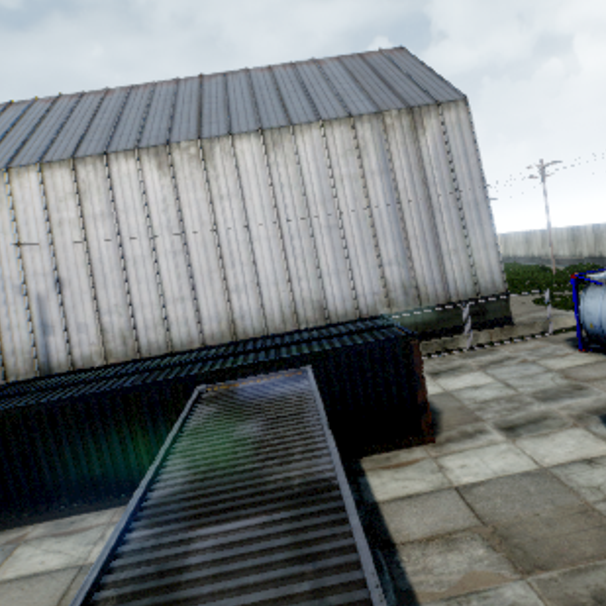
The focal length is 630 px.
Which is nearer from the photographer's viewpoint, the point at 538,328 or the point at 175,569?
the point at 175,569

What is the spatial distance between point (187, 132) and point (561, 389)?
21.4 metres

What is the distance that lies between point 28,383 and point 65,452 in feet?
18.0

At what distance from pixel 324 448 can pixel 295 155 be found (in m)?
23.5

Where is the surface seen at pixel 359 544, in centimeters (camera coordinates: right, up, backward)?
(50, -208, -524)

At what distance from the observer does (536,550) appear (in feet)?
32.8

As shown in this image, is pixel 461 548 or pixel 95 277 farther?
pixel 95 277

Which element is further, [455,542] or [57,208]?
[57,208]

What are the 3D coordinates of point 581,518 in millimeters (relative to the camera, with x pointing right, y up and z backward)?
(5042, -3903, -10734)

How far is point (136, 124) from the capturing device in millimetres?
33534

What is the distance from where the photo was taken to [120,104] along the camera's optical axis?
122 feet

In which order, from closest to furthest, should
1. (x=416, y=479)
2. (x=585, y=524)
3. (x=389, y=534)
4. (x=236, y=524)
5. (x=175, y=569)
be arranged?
(x=175, y=569) → (x=236, y=524) → (x=585, y=524) → (x=389, y=534) → (x=416, y=479)

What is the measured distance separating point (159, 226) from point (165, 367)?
12865 mm

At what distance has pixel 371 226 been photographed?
2958cm

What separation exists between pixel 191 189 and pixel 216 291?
4.91m

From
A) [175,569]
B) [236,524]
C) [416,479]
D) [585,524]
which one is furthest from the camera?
[416,479]

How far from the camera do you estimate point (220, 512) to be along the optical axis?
6.88 m

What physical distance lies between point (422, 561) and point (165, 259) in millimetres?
21688

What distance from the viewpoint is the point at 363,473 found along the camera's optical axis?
15.0 meters

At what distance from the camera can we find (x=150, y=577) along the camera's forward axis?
568 cm

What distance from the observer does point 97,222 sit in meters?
29.7

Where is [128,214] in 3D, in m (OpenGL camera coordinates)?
(-7.85, 3.93, -29.75)

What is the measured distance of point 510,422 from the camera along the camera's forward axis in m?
16.7
